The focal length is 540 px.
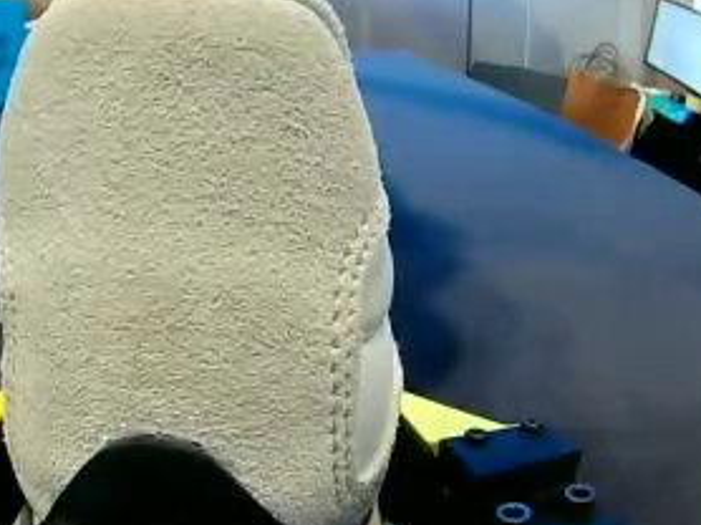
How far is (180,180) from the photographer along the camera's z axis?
0.075 metres

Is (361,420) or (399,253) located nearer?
(361,420)

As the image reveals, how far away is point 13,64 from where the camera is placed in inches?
21.40

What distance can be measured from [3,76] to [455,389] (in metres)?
0.618

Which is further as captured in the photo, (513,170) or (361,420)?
(513,170)

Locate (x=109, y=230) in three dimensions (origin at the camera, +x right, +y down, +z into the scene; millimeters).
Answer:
(-35, -4, 73)

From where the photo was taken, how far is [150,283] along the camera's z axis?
0.241 ft

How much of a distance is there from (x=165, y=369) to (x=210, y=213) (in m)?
0.024

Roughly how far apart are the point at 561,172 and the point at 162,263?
0.379 m

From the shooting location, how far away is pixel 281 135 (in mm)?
79

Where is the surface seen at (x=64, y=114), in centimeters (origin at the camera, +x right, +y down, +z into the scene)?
(-4.3, -2.2, 7.1)

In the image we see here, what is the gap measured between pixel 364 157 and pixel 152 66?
37 mm

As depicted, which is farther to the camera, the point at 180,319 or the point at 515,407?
the point at 515,407

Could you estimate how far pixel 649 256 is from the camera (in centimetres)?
27.5

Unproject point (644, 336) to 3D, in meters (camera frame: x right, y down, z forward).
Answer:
(0.131, 0.036, 0.208)

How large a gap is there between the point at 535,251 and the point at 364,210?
8.40 inches

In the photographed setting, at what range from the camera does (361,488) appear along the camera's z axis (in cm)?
8.6

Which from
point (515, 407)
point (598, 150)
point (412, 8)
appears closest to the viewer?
point (515, 407)

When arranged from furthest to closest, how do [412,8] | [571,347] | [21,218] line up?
[412,8]
[571,347]
[21,218]

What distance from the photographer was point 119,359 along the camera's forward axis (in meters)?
0.073

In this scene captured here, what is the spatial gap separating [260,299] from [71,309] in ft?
0.095

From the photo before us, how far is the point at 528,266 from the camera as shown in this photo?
25.9 cm

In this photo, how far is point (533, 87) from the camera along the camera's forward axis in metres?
1.475
